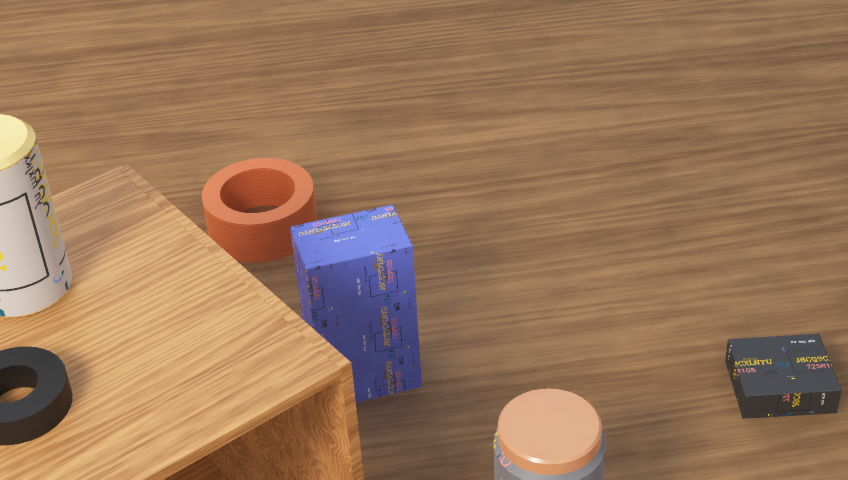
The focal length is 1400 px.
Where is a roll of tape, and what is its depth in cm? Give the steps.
Pixel: (252, 192)
Opposite edges: (206, 219), (314, 201)
Span in the image = √((314 − 206)² + (219 − 201)²) = 109 px
Actual span ≈ 10.9 cm
Depth = focal length × actual span / span in the image = 1400 × 10.9 / 109 = 140.0 cm
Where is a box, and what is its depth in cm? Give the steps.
Pixel: (782, 376)
Opposite edges: (731, 379), (834, 373)
Span in the image = √((834 − 731)² + (379 − 373)²) = 103 px
Actual span ≈ 8.6 cm
Depth = focal length × actual span / span in the image = 1400 × 8.6 / 103 = 116.9 cm
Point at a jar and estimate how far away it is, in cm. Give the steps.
Pixel: (549, 438)
Opposite edges: (495, 434), (603, 434)
Span in the image = 603 − 495 = 108 px
Actual span ≈ 7.6 cm
Depth = focal length × actual span / span in the image = 1400 × 7.6 / 108 = 98.5 cm
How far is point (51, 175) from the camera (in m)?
1.523
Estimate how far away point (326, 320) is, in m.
1.161
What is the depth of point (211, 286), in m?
0.933
